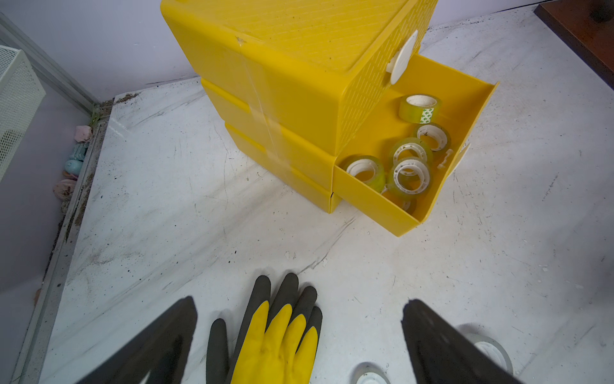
<question>Distance of the drawer at x=463, y=93 from the lens? In centimetres, please. Return JSON.</question>
<answer>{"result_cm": 26.4}</answer>
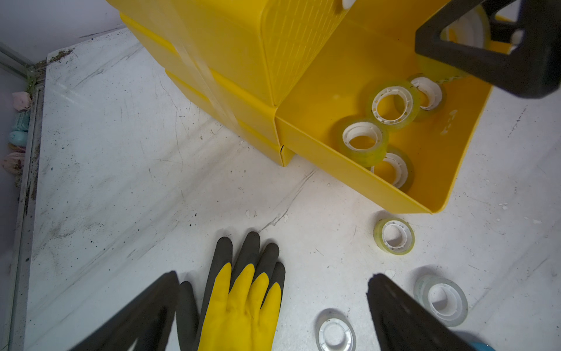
<question>Distance of the glove at x=234, y=324 from the lens? In centimetres, please. Return JSON.</question>
<answer>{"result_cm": 23.2}</answer>
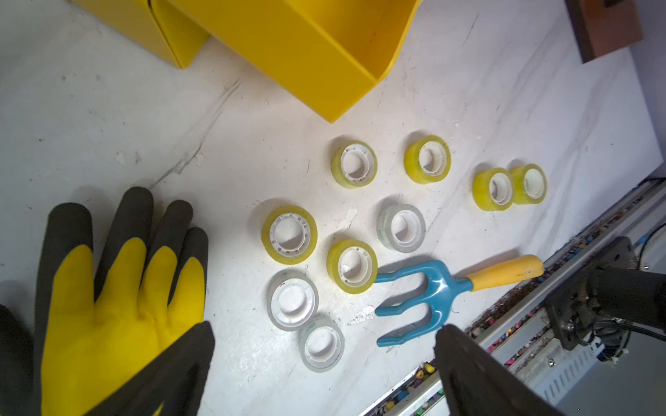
<question>Distance of the yellow-tinted roll at x=528, y=176 from the lens? In centimetres, please. Return JSON.</question>
<answer>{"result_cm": 30.1}</answer>
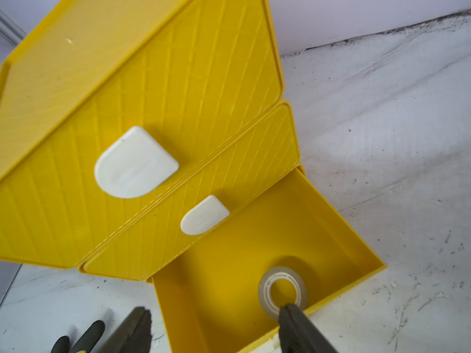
<question>Distance of the drawer at x=289, y=230 from the lens? In centimetres, please. Return JSON.</question>
<answer>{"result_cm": 24.9}</answer>
